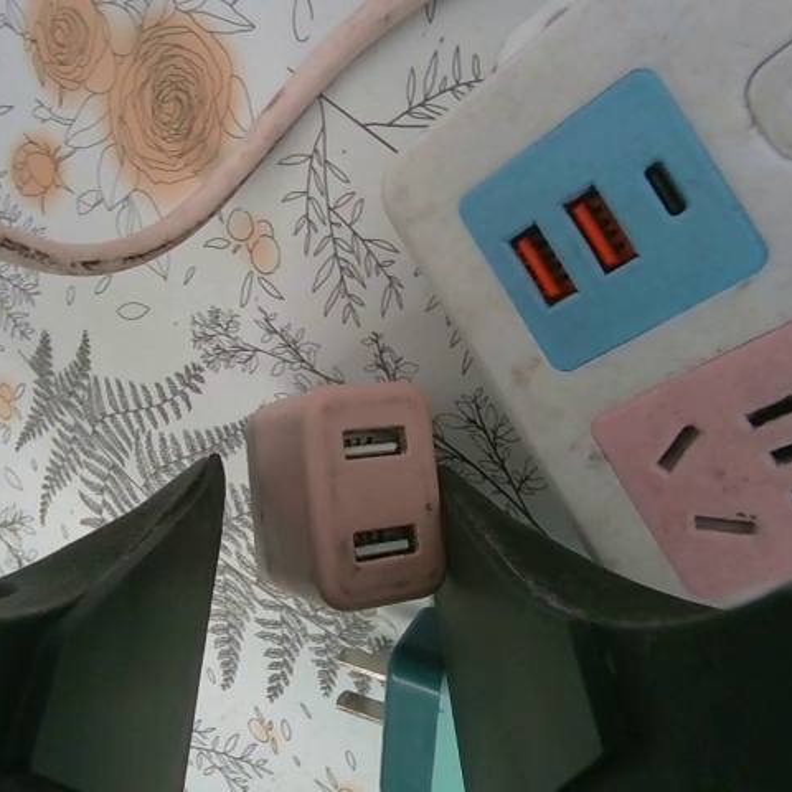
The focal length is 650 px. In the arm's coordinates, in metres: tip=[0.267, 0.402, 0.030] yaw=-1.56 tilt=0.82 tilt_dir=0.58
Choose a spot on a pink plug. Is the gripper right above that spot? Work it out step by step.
Pink plug: at (347, 495)
Where the gripper would land: (322, 476)
Error right in the image ≈ 0.021 m
Error up in the image ≈ 0.008 m (measured parallel to the ground, though from here the point appears below the landing spot)
Image right, in the arm's axes = (cos(yaw), sin(yaw)) = (cos(-1.56), sin(-1.56)) = (0.011, -1.000)
Image up, in the arm's axes = (-sin(yaw), cos(yaw)) = (1.000, 0.011)
Move = error right × image right + error up × image up = 0.021 × (0.011, -1.000) + 0.008 × (1.000, 0.011) = (0.008, -0.021) m
Goal = tip + move = (0.267, 0.402) + (0.008, -0.021) = (0.275, 0.381) m
Length of the move = √(0.008² + (-0.021)²) = 0.022 m
Lined up (within 0.02 m)? 0.022 ≥ 0.02, so no
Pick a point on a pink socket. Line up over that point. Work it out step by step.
Pink socket: at (740, 456)
Where the gripper would land: (322, 476)
Error right in the image ≈ 0.079 m
Error up in the image ≈ 0.021 m
Image right, in the arm's axes = (cos(yaw), sin(yaw)) = (cos(-1.56), sin(-1.56)) = (0.011, -1.000)
Image up, in the arm's axes = (-sin(yaw), cos(yaw)) = (1.000, 0.011)
Move = error right × image right + error up × image up = 0.079 × (0.011, -1.000) + 0.021 × (1.000, 0.011) = (0.022, -0.079) m
Goal = tip + move = (0.267, 0.402) + (0.022, -0.079) = (0.289, 0.323) m
Length of the move = √(0.022² + (-0.079)²) = 0.082 m
Lined up already (within 0.02 m)? 0.082 ≥ 0.02, so no
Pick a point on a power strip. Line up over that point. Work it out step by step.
Power strip: at (591, 248)
Where the gripper would land: (322, 476)
Error right in the image ≈ 0.057 m
Error up in the image ≈ 0.051 m
Image right, in the arm's axes = (cos(yaw), sin(yaw)) = (cos(-1.56), sin(-1.56)) = (0.011, -1.000)
Image up, in the arm's axes = (-sin(yaw), cos(yaw)) = (1.000, 0.011)
Move = error right × image right + error up × image up = 0.057 × (0.011, -1.000) + 0.051 × (1.000, 0.011) = (0.052, -0.056) m
Goal = tip + move = (0.267, 0.402) + (0.052, -0.056) = (0.319, 0.346) m
Length of the move = √(0.052² + (-0.056)²) = 0.076 m
Lined up already (within 0.02 m)? 0.076 ≥ 0.02, so no
